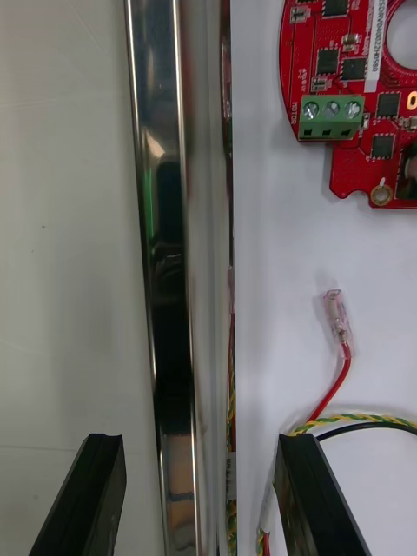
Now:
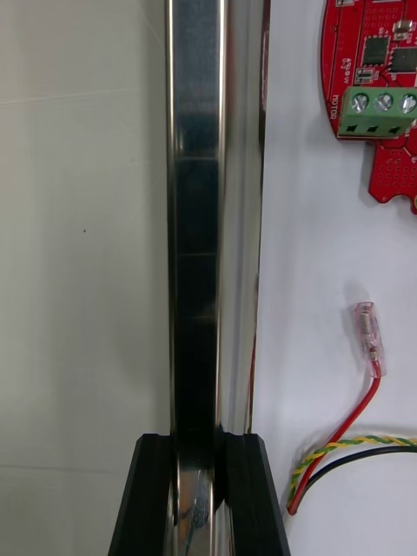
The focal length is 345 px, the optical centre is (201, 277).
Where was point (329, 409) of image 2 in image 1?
[306, 390]
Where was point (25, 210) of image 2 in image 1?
out of view
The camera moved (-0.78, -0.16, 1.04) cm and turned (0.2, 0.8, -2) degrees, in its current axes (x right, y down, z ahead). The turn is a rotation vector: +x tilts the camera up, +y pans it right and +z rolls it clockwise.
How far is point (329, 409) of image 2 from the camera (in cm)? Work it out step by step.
In image 1: (306, 390)
Lens distortion: small
Without the rotation = (306, 390) rotated by (-0.2, -0.8, 2) degrees = (297, 394)
Shift in x = 297 − 329 = -32 px
Pixels from centre = 297 − 201 = 96 px
Depth = (focal length × move right − pixels from centre × move ahead) / shift = (345 × (-0.78) − 96 × 1.04) / (-32) = (-269.1 − 99.84) / (-32) = -368.94 / (-32) = 11.5 cm
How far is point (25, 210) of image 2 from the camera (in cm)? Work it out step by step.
In image 1: out of view, so can't triangulate
Depth ≈ 10.2 cm
